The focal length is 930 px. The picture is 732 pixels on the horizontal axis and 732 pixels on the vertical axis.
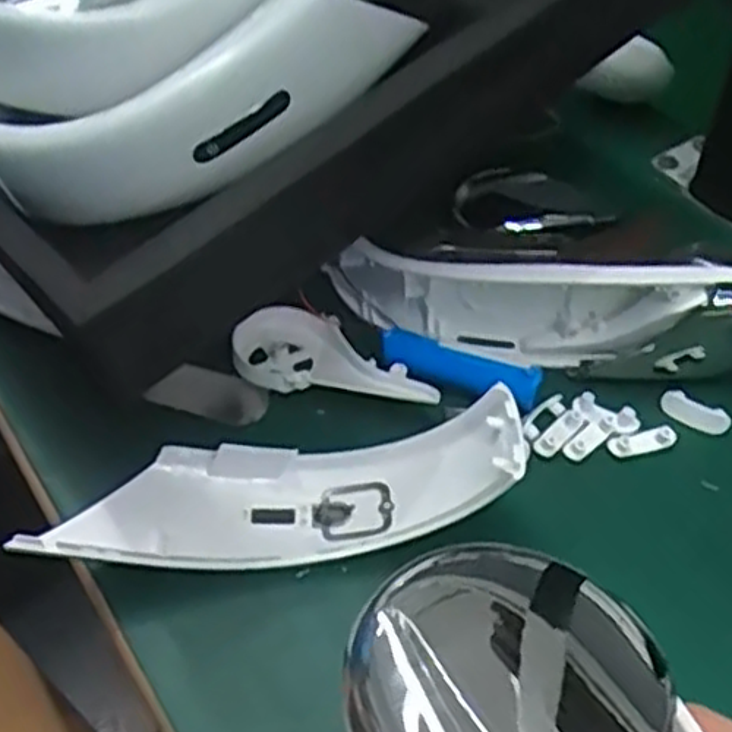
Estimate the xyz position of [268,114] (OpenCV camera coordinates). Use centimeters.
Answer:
(-3.5, -9.0, 33.7)

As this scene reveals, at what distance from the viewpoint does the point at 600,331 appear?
0.406 m

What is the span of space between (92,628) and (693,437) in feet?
3.394

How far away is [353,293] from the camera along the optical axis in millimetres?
453

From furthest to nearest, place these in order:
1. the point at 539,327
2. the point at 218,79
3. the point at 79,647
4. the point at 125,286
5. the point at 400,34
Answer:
the point at 79,647
the point at 539,327
the point at 400,34
the point at 218,79
the point at 125,286

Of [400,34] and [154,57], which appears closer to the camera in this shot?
[154,57]

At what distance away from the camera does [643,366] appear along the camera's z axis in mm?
409

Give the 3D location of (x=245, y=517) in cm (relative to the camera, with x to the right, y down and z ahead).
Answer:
(-4.7, 5.8, 35.7)

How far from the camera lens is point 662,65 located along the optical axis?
0.517 meters

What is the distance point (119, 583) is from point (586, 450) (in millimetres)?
190

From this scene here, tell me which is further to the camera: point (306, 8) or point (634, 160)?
point (634, 160)

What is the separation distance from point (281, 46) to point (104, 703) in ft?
3.543

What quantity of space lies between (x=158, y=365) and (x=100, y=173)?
0.072m

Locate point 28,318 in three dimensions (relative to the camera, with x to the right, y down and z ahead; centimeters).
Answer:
(-15.7, -2.2, 43.1)

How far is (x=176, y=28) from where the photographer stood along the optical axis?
1.113 ft

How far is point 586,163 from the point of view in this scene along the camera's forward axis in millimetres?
549

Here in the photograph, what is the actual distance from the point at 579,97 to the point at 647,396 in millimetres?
204

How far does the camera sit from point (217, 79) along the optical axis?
12.64 inches

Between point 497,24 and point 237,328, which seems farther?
point 237,328

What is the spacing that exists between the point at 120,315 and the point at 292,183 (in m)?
0.070

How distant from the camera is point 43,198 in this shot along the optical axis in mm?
350

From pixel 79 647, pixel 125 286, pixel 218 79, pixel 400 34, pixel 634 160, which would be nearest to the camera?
pixel 125 286

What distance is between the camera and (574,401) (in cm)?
39.3
